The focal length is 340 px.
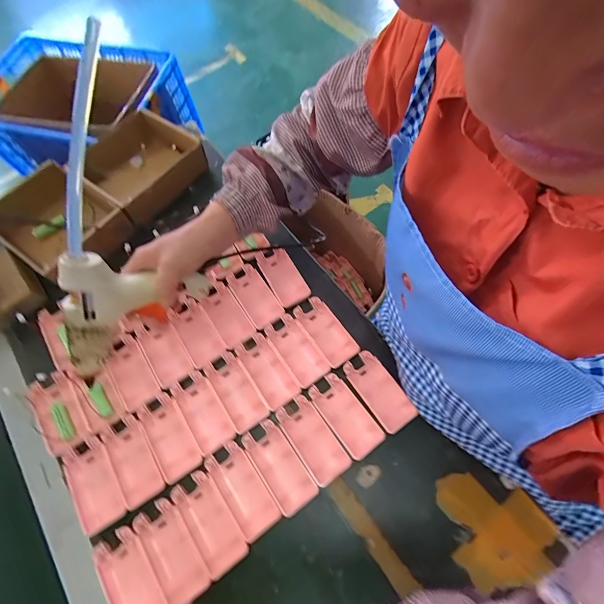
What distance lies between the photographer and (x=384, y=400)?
415 mm

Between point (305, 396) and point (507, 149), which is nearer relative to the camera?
point (507, 149)

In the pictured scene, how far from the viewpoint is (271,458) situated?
0.389 meters

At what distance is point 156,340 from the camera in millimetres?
454

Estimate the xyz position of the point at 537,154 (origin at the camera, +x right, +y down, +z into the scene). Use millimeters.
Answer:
(70, -44, 101)

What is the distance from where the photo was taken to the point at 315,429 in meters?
0.402

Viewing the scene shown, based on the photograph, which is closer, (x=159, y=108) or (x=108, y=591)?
(x=108, y=591)

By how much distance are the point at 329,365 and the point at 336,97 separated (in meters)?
0.296

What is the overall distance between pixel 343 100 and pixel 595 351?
0.994 feet

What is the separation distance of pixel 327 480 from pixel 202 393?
0.595 ft

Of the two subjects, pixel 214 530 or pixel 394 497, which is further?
pixel 394 497

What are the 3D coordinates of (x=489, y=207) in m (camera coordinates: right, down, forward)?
(0.119, -0.060, 0.216)

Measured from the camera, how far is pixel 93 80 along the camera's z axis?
283mm

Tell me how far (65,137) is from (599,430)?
1548 mm

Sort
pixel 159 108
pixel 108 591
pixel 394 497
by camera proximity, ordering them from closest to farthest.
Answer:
pixel 108 591 < pixel 394 497 < pixel 159 108

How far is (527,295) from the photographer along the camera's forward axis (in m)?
0.200

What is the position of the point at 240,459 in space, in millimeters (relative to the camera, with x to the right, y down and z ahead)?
(-69, 178, 384)

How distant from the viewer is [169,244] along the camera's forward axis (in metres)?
0.358

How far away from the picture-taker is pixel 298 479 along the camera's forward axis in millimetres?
377

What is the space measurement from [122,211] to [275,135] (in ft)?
0.798

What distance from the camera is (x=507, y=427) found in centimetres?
23.4

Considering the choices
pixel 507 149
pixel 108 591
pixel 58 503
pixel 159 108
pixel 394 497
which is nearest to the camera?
pixel 507 149

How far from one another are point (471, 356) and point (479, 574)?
0.270 meters
